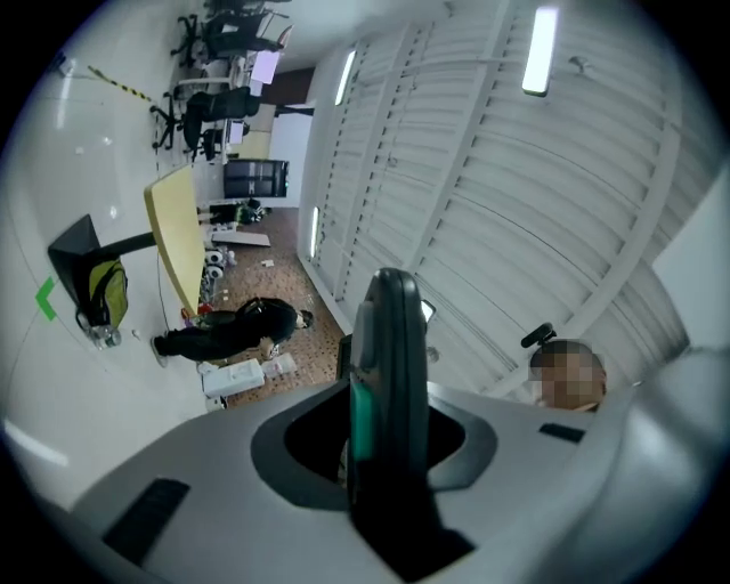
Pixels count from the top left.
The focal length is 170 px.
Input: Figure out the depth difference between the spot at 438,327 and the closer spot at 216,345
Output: 0.98 meters
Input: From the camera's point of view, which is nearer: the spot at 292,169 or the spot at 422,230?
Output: the spot at 422,230
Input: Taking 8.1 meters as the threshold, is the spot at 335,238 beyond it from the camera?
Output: no
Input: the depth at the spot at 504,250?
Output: 1.34 meters
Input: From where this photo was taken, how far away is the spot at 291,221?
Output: 6.80 meters
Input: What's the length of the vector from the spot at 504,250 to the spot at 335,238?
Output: 3.24 meters
